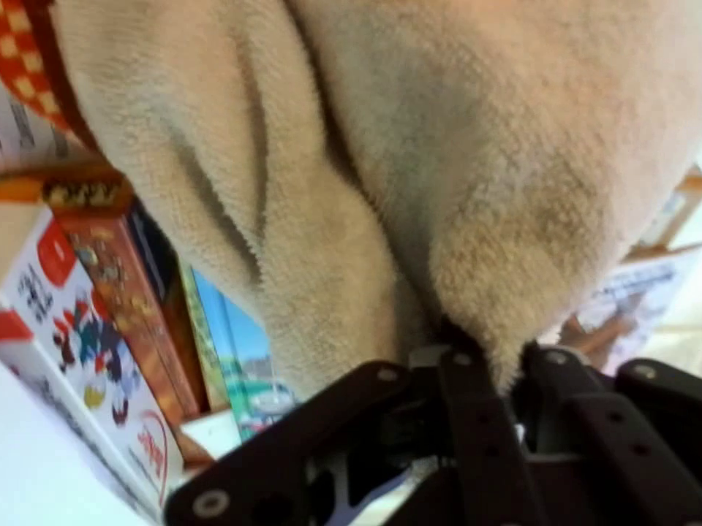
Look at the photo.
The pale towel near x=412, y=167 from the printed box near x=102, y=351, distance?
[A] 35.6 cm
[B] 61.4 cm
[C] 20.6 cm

C

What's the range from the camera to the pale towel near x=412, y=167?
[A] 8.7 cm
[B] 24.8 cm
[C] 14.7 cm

C

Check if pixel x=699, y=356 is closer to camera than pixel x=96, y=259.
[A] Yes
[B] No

B

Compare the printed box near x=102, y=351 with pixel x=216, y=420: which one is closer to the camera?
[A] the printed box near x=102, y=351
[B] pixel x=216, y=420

A

